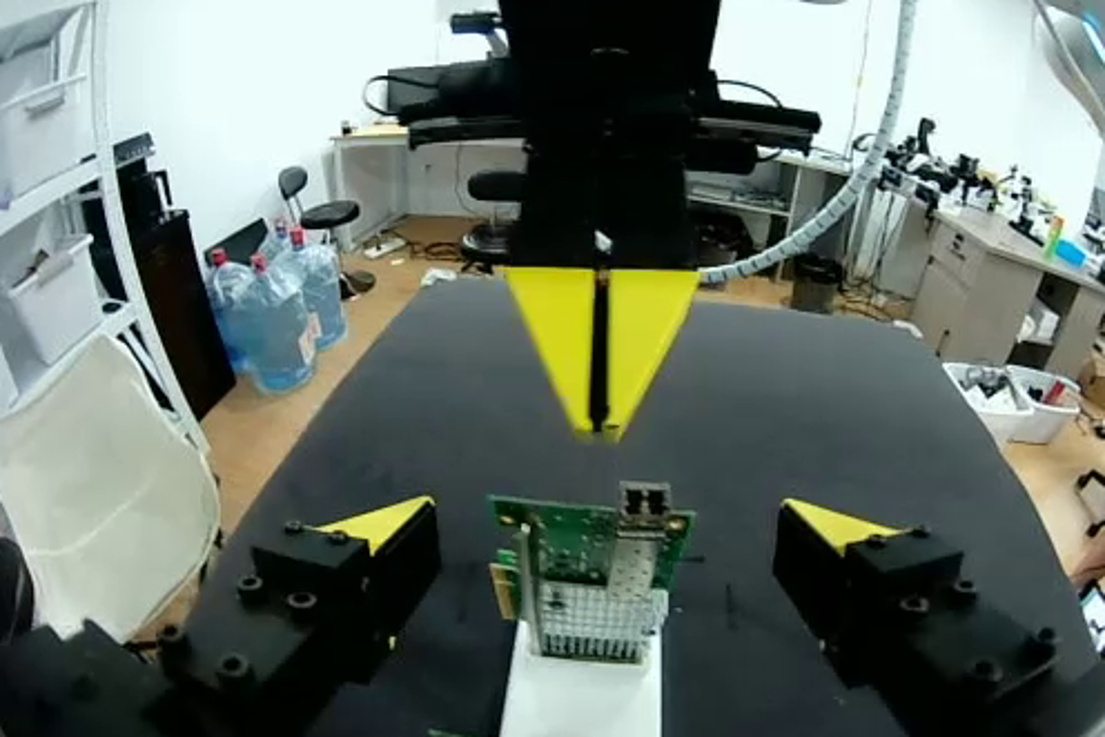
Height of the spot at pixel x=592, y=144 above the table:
0.247 meters
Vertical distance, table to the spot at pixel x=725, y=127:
0.255 meters
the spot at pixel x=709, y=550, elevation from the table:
0.000 meters
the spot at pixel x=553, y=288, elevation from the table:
0.220 meters
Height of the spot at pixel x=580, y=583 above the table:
0.103 meters
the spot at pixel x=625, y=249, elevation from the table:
0.227 meters
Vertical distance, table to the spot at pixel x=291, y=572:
0.201 meters
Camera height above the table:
0.266 meters
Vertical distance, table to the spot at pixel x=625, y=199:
0.236 meters
